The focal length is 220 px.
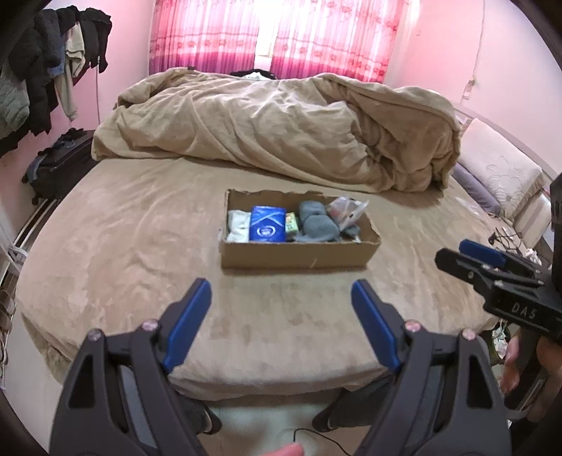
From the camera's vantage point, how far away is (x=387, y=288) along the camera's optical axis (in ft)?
1.14

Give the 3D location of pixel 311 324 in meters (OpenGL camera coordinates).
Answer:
(0.045, -0.140, -0.285)

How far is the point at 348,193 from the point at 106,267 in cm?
58.1

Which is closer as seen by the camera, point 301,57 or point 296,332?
point 296,332

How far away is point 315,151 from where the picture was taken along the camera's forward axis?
51.1 centimetres

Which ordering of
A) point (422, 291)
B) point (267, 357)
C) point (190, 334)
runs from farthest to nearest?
point (422, 291)
point (267, 357)
point (190, 334)

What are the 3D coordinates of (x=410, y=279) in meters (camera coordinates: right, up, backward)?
(0.266, -0.106, -0.370)

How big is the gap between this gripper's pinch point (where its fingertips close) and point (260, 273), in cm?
20.2

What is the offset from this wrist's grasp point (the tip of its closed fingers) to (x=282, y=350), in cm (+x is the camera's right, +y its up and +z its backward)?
(0.5, -13.1, -12.4)

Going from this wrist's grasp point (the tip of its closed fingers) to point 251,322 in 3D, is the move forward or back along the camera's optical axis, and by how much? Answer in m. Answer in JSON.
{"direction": "forward", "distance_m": 0.142}

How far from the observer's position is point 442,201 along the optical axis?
2.300 feet

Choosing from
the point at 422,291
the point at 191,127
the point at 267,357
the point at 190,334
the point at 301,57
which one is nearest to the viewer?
the point at 190,334

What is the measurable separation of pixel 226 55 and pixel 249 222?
2.66 metres

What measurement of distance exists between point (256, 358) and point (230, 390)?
0.08m

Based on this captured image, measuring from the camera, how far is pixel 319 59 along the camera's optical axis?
2.05 metres

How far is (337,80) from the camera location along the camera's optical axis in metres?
0.55

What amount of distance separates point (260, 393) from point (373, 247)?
30.0cm

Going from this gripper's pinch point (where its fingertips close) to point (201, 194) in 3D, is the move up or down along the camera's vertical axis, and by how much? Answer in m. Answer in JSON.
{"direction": "up", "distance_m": 0.106}

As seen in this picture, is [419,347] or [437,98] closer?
[419,347]

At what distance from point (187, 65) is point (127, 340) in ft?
9.70

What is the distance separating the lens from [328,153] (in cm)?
51.4

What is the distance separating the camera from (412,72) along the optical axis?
1787 mm

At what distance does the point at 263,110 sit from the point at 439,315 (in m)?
0.64

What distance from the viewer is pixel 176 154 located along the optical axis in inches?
21.49

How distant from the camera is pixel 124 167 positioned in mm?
482

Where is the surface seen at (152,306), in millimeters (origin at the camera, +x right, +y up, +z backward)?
(-180, -113, -253)
